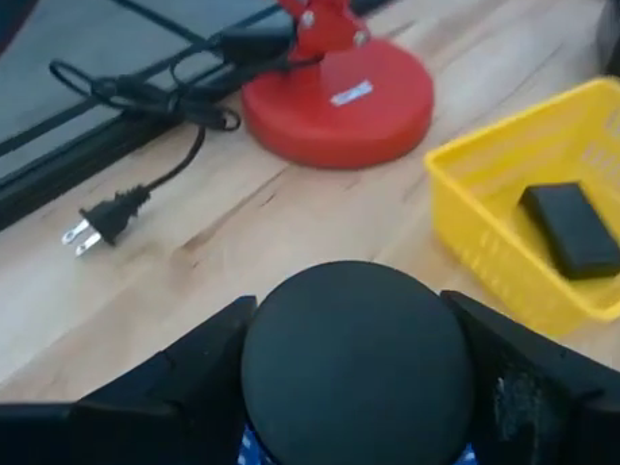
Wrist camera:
Input: What's nearer the camera in this picture, the point at x=581, y=66 or the point at x=399, y=225? Reply in plain English.
Output: It looks like the point at x=399, y=225 is nearer.
Input: i need the depth for the point at x=296, y=146
Reply in plain English.
Output: I'd say 30.3 centimeters.
Input: The point at x=34, y=170 from the point at x=399, y=225, distance? Reply in plain English.
Output: Around 24.6 centimeters, point to point.
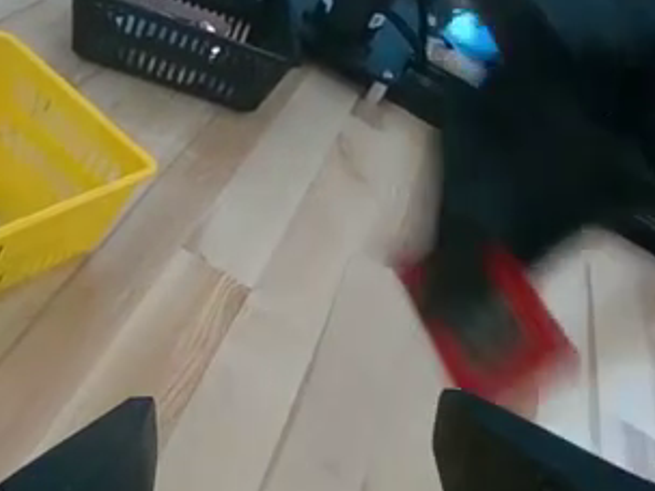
Input: What's nearer the camera in this picture, the point at x=194, y=304 or the point at x=638, y=444? Reply in plain English.
Output: It looks like the point at x=194, y=304 is nearer.
Input: i need the depth for the point at x=526, y=78
Reply in plain English.
Output: I'd say 18.3 centimeters.
Input: The point at x=162, y=222 from the point at x=18, y=380, distance? Reply in plain English.
Output: Around 13.2 centimeters, point to point.
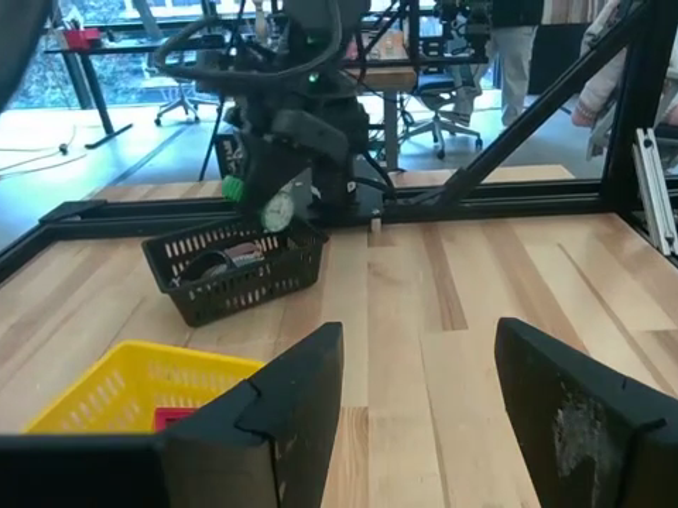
Input: What's nearer the camera in this picture, the point at x=314, y=446 or the point at x=287, y=179? Reply in plain English.
Output: It looks like the point at x=314, y=446 is nearer.
Input: i need the depth for the point at x=588, y=384
Reply in plain English.
Output: I'd say 6.7 centimeters.
Input: The point at x=271, y=240 from the point at x=552, y=418, distance? Reply in plain English.
Output: Around 47.2 centimeters, point to point.
